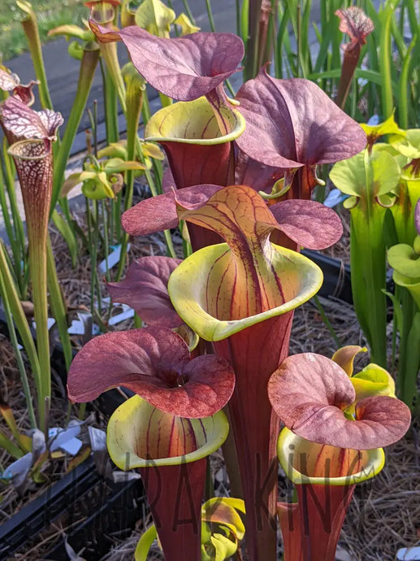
**Question:** How much is the distance from the green leaf at (366, 175) to the green pitcher plant at (369, 237)?
**Answer:** 6.0 cm

**Question:** Quick one: depth of the green leaf at (366, 175)?
**Answer:** 68.4 cm

**Question:** whether the green pitcher plant at (369, 237) is farther from the viewer than the yellow-green pitcher mouth at (202, 293)
Write 1 for yes and 0 for no.
**Answer:** 1

